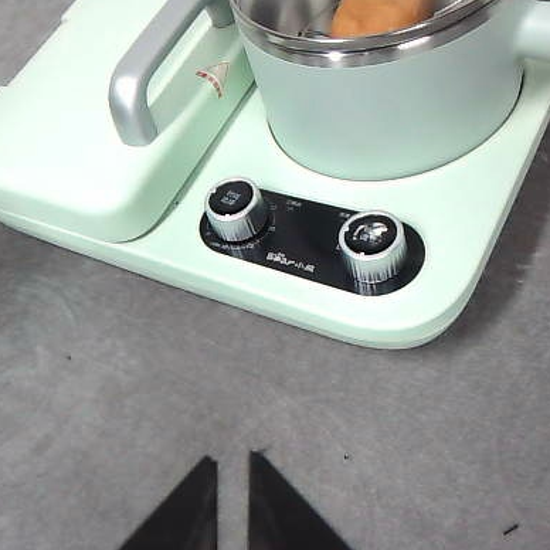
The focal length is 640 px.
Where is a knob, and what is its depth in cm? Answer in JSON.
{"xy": [236, 206], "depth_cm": 36.2}
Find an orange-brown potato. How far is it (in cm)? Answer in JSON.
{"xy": [370, 10], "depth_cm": 32.2}
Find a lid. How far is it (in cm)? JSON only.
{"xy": [295, 38], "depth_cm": 31.1}
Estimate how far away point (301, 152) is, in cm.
37.9
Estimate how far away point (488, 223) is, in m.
0.33
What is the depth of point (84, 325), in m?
0.45
